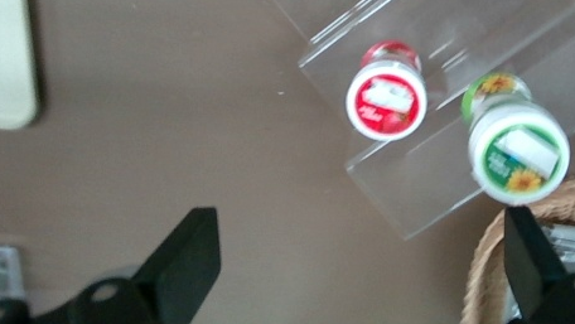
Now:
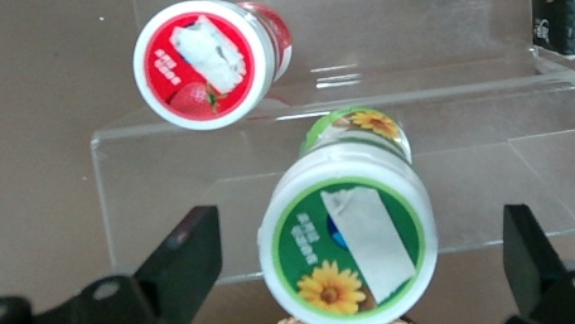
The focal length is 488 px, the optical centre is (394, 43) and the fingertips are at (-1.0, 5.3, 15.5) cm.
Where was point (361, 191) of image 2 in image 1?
[512, 132]
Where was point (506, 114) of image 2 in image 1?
[571, 32]
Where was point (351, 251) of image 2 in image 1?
[522, 161]
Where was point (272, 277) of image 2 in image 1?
[493, 189]
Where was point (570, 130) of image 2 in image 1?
out of view
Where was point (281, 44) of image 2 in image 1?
[413, 60]
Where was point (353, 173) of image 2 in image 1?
[504, 126]
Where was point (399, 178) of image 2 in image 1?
[527, 114]
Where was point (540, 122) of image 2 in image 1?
out of view
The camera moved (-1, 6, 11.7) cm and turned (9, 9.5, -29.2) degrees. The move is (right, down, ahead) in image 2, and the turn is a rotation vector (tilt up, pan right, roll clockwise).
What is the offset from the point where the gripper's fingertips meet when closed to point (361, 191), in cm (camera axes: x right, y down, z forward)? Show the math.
In image 1: (512, 132)
Lens distortion: small
Corrected for the turn = (512, 132) rotated by (-9, -9.5, 29.2) degrees = (357, 237)
Shift in y = 237 - 191 = 46 px
Pixels from centre = 237 - 43 = 194 px
Depth = (focal length · move down - pixels from centre · move ahead) / shift = (488 · 6 - 194 · 11.7) / 46 = (2928 - 2269.8) / 46 = 658.2 / 46 = 14.3 cm
Right of the camera = (x - centre x) · depth / focal length = (361 - 394) · 14.3 / 488 = -1.0 cm
Down from the camera = (y - centre y) · depth / focal length = (191 - 43) · 14.3 / 488 = 4.3 cm
Offset = (right, down, depth) - fingertips = (-1.0, 4.3, 14.3) - (-1.0, 5.3, 15.5) = (0.0, -1.0, -1.2) cm
Would closing now pinch that exact spot? maybe
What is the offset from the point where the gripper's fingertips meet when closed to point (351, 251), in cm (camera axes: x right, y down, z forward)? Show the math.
In image 1: (522, 161)
Lens distortion: small
Corrected for the turn = (522, 161) rotated by (-9, -9.5, 29.2) degrees = (351, 270)
Shift in y = 270 - 251 = 19 px
Pixels from centre = 270 - 43 = 227 px
Depth = (focal length · move down - pixels from centre · move ahead) / shift = (488 · 6 - 227 · 11.7) / 19 = (2928 - 2655.9) / 19 = 272.1 / 19 = 14.3 cm
Right of the camera = (x - centre x) · depth / focal length = (351 - 394) · 14.3 / 488 = -1.3 cm
Down from the camera = (y - centre y) · depth / focal length = (251 - 43) · 14.3 / 488 = 6.1 cm
Offset = (right, down, depth) - fingertips = (-1.3, 6.1, 14.3) - (-1.0, 5.3, 15.5) = (-0.3, 0.8, -1.2) cm
Would closing now pinch that exact spot? yes
